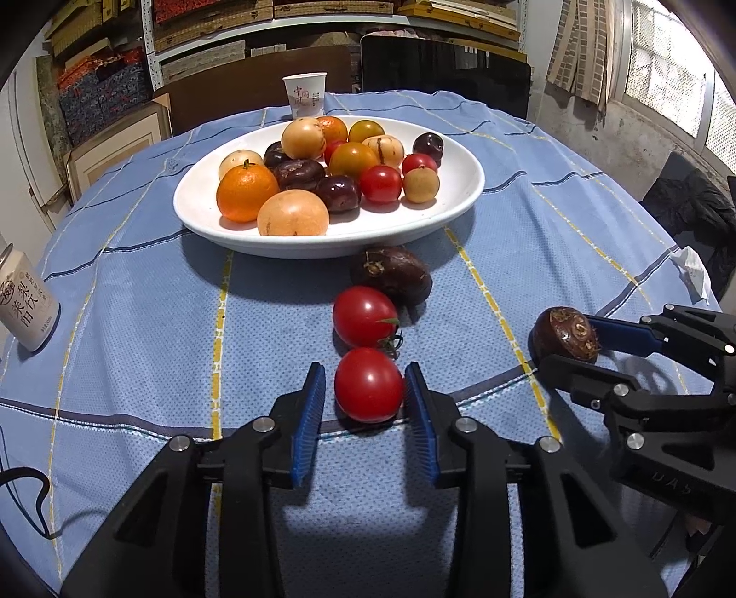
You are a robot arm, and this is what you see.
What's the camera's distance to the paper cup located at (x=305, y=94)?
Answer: Its depth is about 13.9 inches.
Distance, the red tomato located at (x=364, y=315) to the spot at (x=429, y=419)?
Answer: Best guess: 2.1 inches.
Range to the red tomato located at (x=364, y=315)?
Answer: Somewhere near 4.8 inches.
